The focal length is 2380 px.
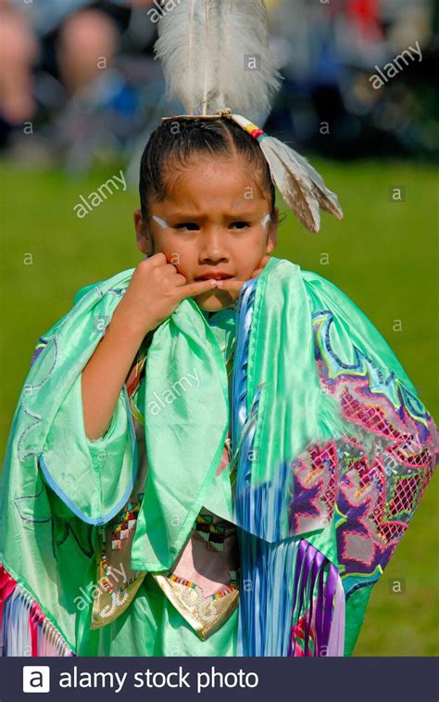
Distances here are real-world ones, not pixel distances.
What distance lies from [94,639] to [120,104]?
68.4ft

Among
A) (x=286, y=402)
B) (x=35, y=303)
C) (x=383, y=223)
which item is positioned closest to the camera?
(x=286, y=402)

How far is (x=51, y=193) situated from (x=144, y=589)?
20.3m

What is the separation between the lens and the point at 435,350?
666 inches

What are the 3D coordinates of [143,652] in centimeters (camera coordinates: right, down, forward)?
(-19, 75, 592)

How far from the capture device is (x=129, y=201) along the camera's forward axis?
26203 mm

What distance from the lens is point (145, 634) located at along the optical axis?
590 centimetres

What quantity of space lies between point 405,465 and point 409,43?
25.3 m

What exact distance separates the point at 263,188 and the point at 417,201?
19.9m

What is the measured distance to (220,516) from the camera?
5.61m

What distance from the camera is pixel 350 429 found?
5613mm

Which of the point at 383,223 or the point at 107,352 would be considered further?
the point at 383,223

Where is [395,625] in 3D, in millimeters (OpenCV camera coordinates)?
(707, 1104, 9578)

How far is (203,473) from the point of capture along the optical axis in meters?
5.65

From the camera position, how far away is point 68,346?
19.4ft

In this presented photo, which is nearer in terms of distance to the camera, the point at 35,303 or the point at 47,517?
the point at 47,517

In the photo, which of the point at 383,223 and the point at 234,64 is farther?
the point at 383,223

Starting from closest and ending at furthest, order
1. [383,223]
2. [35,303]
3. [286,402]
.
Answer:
[286,402], [35,303], [383,223]

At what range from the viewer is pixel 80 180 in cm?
2691

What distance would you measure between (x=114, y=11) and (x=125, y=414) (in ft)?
71.6

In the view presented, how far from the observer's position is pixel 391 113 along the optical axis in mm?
30766

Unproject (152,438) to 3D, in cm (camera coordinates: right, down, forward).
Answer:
(-16, 21, 564)

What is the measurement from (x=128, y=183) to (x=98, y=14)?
830 inches
